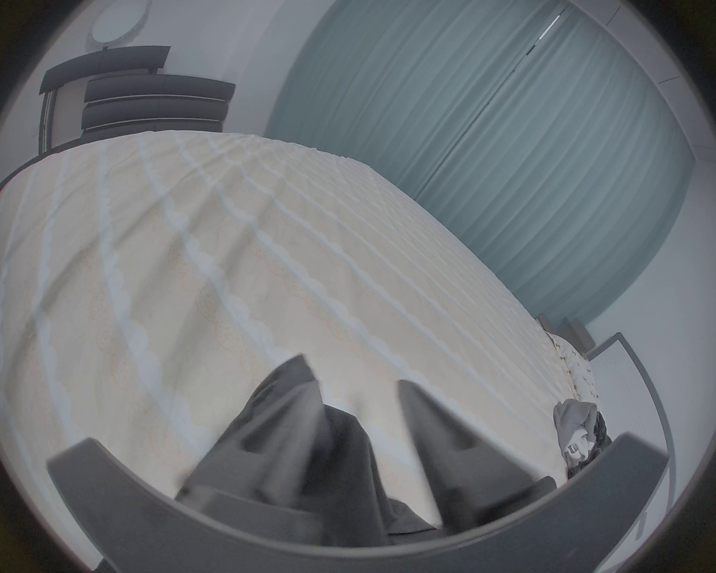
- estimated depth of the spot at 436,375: 20 cm.
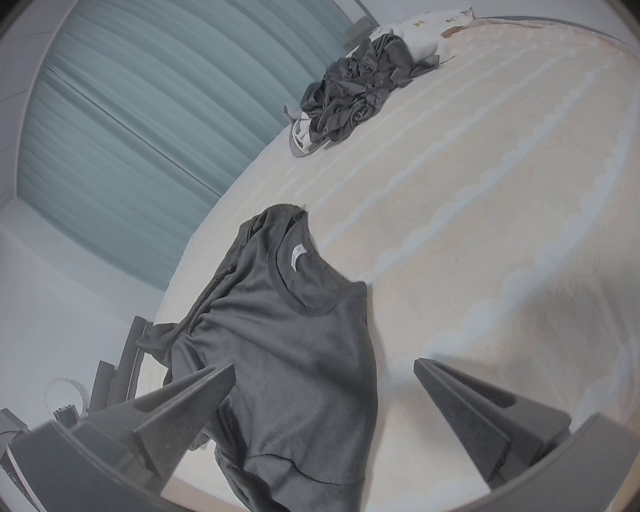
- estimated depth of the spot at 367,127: 31 cm.
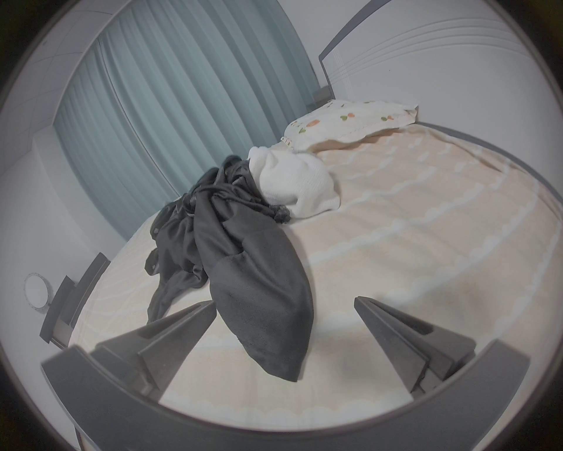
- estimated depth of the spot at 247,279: 16 cm.
